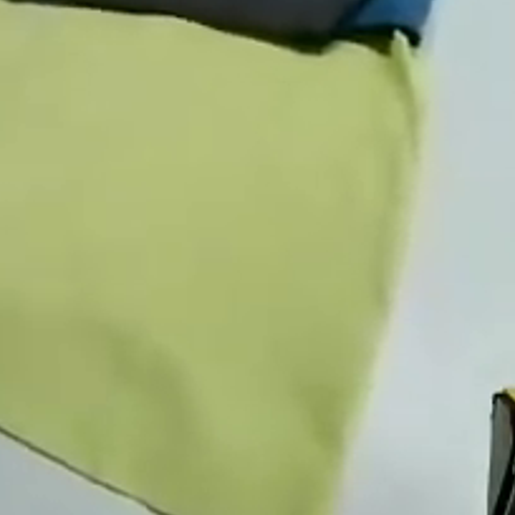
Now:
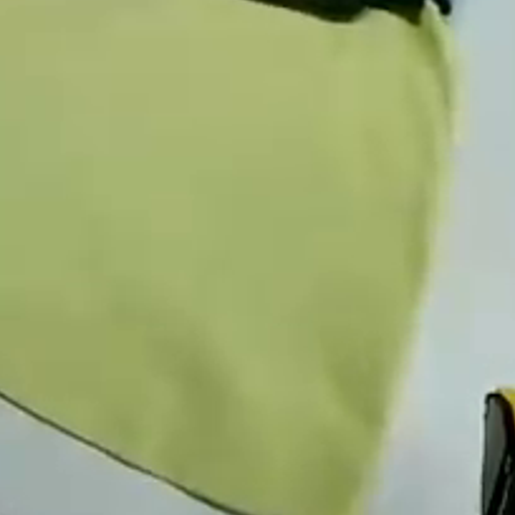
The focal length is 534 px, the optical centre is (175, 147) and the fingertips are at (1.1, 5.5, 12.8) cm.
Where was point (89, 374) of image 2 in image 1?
[60, 395]
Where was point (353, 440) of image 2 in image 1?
[314, 463]
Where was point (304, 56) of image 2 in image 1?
[274, 88]
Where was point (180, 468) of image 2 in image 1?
[148, 486]
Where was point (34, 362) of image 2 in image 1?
[6, 382]
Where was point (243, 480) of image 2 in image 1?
[209, 500]
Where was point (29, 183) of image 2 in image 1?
[5, 208]
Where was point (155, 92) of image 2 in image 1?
[128, 123]
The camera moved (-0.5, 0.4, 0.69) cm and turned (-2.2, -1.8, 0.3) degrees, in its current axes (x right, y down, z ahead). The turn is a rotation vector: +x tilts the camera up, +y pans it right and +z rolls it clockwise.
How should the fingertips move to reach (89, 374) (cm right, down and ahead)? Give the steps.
Match in image 1: (60, 395)
Lens distortion: too large to triangulate
Depth by eye ≈ 16.9 cm
Right of the camera ≈ -2.9 cm
Down from the camera ≈ 7.8 cm
From the fingertips = (right, down, depth) − fingertips = (-2.9, 7.8, 16.9) − (1.1, 5.5, 12.8) = (-4.0, 2.3, 4.1) cm
Is that point where the fingertips would close? no
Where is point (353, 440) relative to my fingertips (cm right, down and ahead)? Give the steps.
Match in image 1: (314, 463)
Lens distortion: too large to triangulate
Depth by eye ≈ 13.8 cm
Right of the camera ≈ 5.4 cm
Down from the camera ≈ 8.9 cm
From the fingertips = (right, down, depth) − fingertips = (5.4, 8.9, 13.8) − (1.1, 5.5, 12.8) = (4.3, 3.4, 1.0) cm
Is that point where the fingertips would close? no
